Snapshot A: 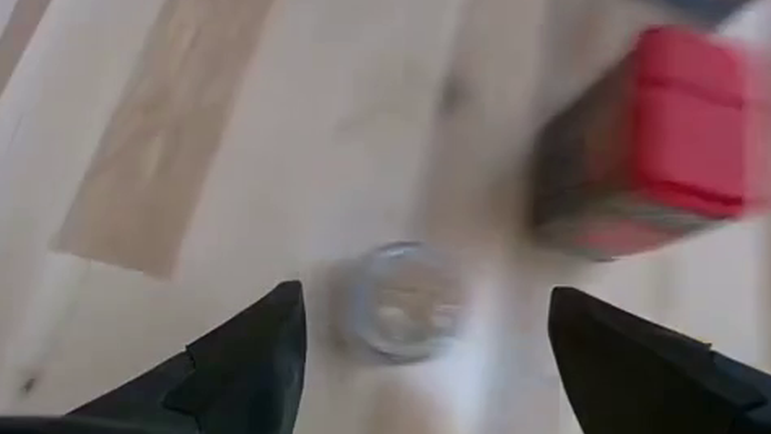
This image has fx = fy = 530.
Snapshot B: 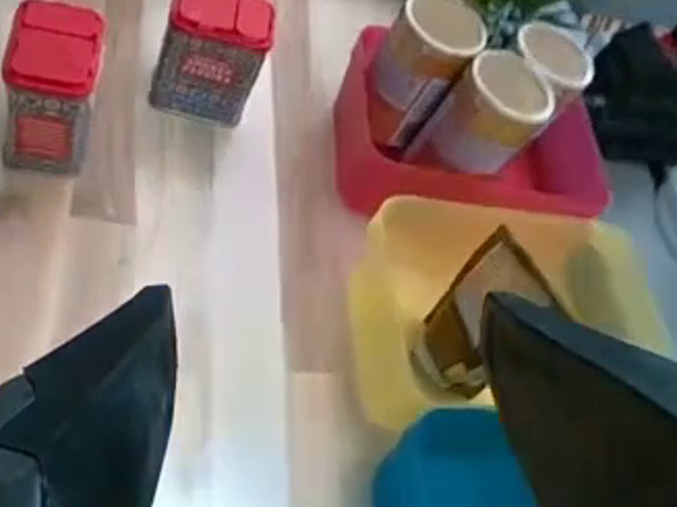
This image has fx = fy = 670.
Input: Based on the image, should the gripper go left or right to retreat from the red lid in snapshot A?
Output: left
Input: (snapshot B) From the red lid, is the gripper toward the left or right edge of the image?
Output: right
